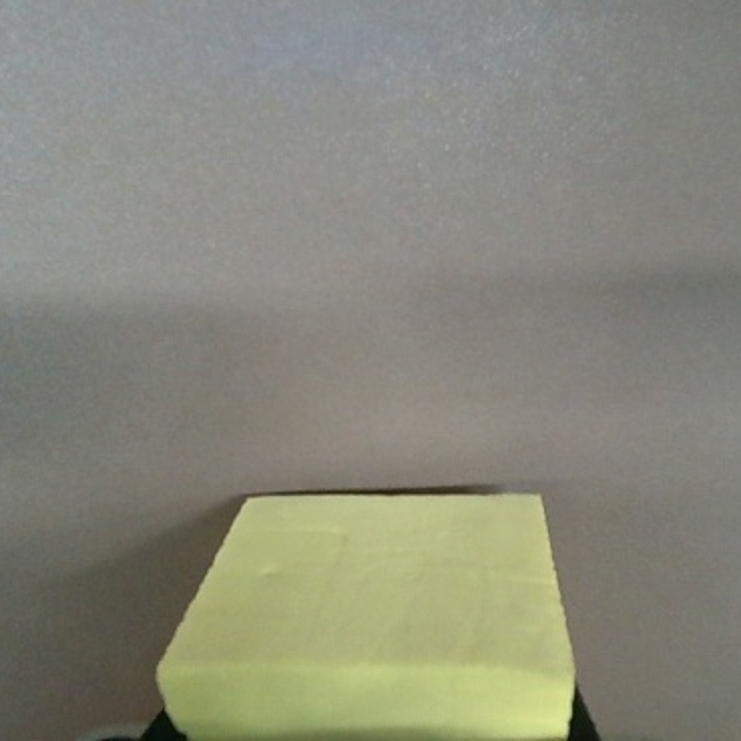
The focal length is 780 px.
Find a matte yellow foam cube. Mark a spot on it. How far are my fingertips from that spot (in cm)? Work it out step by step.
Where the fingertips would meet: at (387, 710), depth ~ 16.4 cm
Matte yellow foam cube: at (364, 673), depth ~ 11.5 cm
Ahead = object depth - fingertip depth = 11.5 - 16.4 = -4.9 cm
Right of the fingertips ~ 0.0 cm
Down from the fingertips ~ -2.4 cm
Distance = sqrt(ahead**2 + right**2 + down**2) = sqrt((-4.9)**2 + 0.0**2 + (-2.4)**2) = 5.5 cm
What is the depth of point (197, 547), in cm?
17.5
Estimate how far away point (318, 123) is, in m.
0.157
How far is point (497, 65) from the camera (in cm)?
15.9
